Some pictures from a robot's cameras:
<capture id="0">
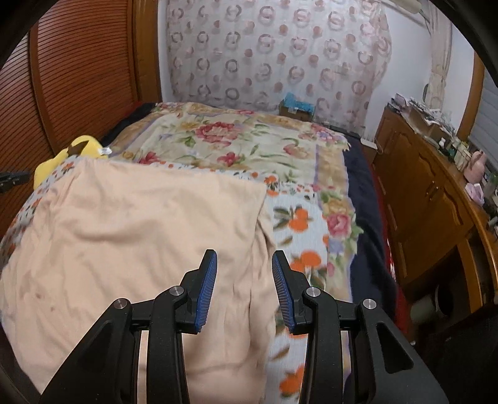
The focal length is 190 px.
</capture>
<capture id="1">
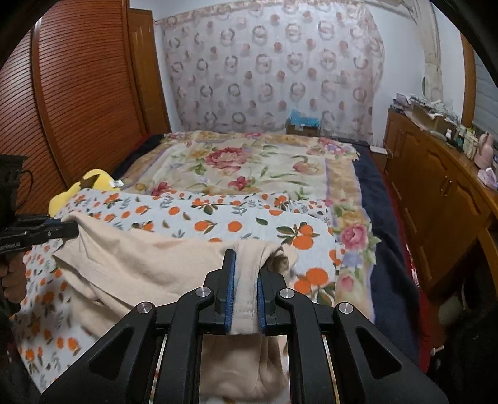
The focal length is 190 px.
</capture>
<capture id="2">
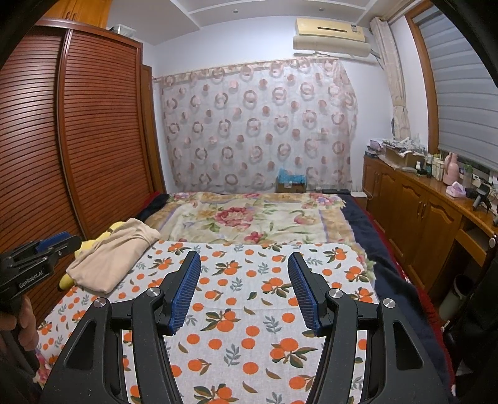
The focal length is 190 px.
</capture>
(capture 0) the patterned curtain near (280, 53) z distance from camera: 136.5 centimetres
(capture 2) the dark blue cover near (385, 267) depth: 63.3 centimetres
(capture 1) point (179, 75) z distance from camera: 172.5 centimetres
